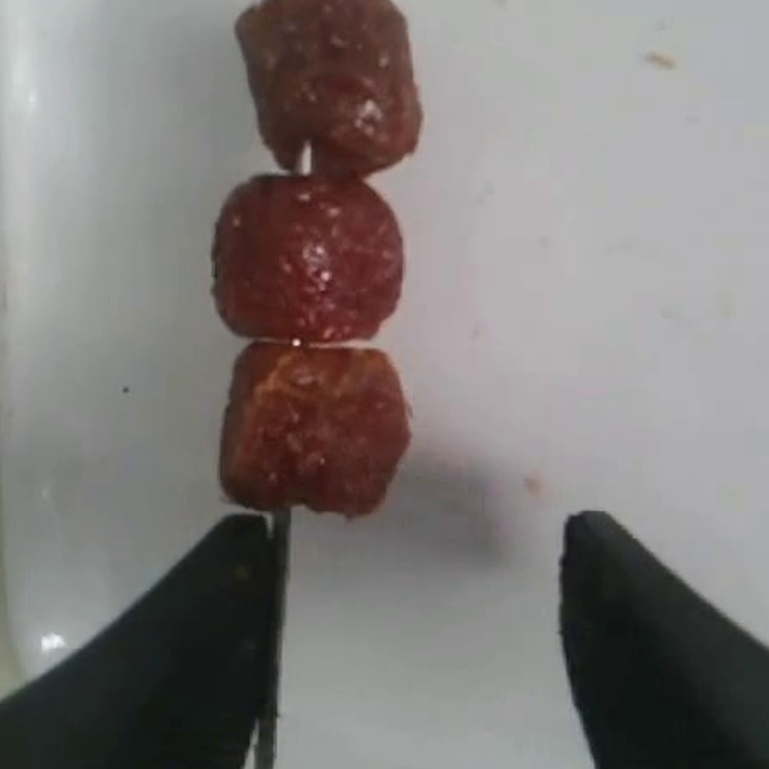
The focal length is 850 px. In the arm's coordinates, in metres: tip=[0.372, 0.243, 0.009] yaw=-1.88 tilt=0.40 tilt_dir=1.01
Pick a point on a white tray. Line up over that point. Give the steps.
White tray: pixel (678, 320)
Where the gripper would land: (470, 509)
Error right in the picture ≈ 0.030 m
Error up in the picture ≈ 0.036 m
Picture right, in the arm's axes = (cos(yaw), sin(yaw)) = (cos(-1.88), sin(-1.88)) = (-0.304, -0.953)
Picture up, in the arm's axes = (-sin(yaw), cos(yaw)) = (0.953, -0.304)
Move = error right × picture right + error up × picture up = 0.030 × (-0.304, -0.953) + 0.036 × (0.953, -0.304) = (0.025, -0.040) m
Target = tip + move = (0.372, 0.243) + (0.025, -0.040) = (0.397, 0.203) m
Distance to move = √(0.025² + (-0.040)²) = 0.047 m
Lined up before the move (within 0.02 m)? 0.047 ≥ 0.02, so no
